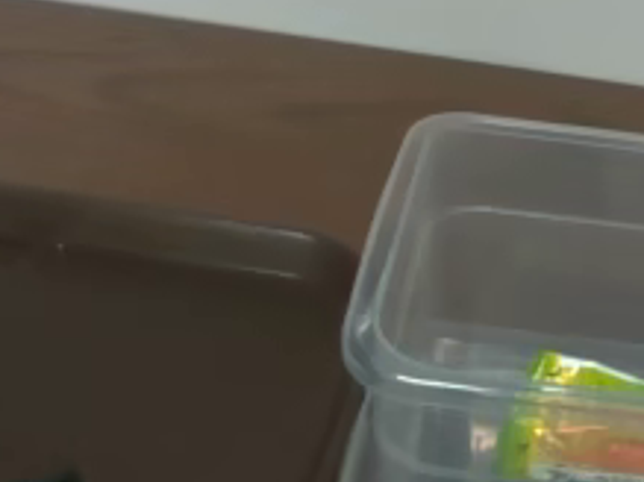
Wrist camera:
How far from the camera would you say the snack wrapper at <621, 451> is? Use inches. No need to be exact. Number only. 9
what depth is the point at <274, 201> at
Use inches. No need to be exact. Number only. 18
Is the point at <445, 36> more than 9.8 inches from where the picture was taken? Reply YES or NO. YES
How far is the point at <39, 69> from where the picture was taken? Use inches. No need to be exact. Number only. 22
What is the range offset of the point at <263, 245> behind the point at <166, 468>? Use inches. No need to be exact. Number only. 4
